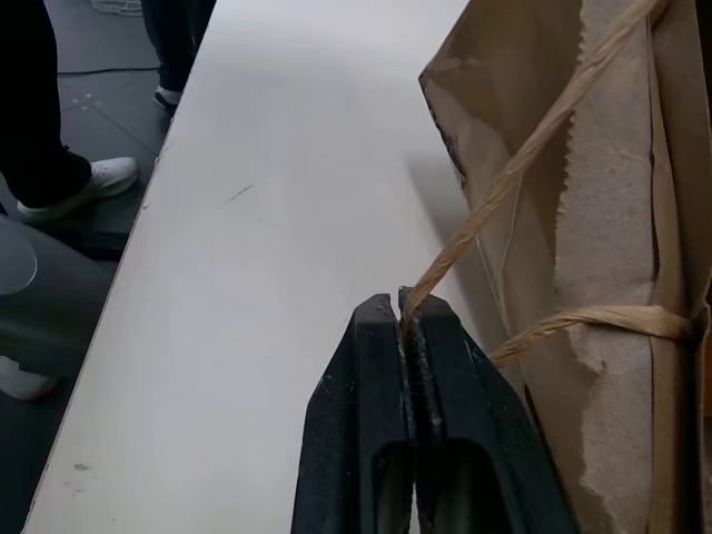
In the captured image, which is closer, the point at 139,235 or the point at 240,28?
the point at 139,235

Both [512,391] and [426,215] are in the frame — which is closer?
[512,391]

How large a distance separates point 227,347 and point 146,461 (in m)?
0.047

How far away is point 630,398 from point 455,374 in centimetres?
4.0

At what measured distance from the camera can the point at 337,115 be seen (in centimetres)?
26.6

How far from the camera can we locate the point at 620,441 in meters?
0.083

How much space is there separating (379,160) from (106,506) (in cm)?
20.0

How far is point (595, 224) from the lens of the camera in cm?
9.5

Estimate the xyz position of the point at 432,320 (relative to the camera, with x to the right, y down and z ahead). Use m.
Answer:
(0.015, 0.010, 0.081)

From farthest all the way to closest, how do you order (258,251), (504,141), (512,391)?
(258,251) → (504,141) → (512,391)

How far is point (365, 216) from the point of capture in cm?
22.3

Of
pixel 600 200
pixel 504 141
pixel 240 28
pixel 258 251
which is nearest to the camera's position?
pixel 600 200

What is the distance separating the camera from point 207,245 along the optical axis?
7.75 inches

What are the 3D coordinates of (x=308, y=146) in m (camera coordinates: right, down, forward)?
(-0.023, -0.067, 0.246)

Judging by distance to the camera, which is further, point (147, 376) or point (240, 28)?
point (240, 28)

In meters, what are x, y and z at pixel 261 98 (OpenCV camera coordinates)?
(-0.053, -0.100, 0.263)

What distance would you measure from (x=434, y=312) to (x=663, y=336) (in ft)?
0.147

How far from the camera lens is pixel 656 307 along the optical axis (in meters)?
0.085

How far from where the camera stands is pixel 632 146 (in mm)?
93

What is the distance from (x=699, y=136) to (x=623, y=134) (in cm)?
1.3

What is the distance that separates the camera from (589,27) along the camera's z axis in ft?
0.325

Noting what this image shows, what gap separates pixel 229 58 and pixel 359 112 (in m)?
0.093

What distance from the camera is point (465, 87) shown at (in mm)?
171
